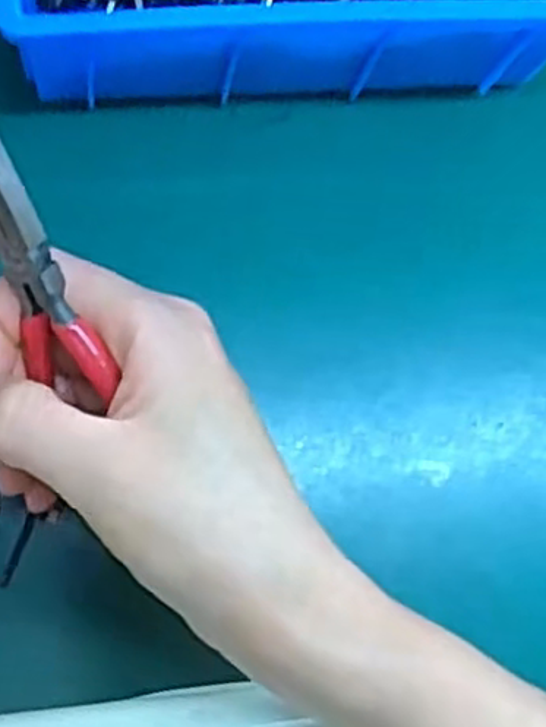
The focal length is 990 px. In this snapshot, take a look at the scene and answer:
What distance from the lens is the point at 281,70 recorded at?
343mm

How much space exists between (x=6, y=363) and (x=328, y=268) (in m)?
0.135

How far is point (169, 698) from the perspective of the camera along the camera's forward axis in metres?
0.317

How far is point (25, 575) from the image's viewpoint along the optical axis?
32.6 cm

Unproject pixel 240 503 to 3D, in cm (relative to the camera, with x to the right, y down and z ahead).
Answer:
(-0.8, 3.5, 24.4)

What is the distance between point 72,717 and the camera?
0.311 m

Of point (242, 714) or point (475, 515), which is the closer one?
point (242, 714)

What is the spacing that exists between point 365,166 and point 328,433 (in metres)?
0.101

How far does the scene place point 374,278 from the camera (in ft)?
1.188

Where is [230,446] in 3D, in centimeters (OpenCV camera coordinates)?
(-1.1, 2.1, 24.9)

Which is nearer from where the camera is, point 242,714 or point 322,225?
point 242,714

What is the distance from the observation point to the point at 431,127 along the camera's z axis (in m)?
0.379

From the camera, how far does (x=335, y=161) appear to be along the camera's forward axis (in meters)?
0.372

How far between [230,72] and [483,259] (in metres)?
0.113

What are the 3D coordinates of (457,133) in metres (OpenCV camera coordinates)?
(0.067, -0.084, 0.380)

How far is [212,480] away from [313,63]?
0.165 meters

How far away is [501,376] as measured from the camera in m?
0.363

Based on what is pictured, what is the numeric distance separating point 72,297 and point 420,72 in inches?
6.49

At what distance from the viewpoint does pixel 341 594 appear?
261 millimetres

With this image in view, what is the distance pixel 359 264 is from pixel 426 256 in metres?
0.025
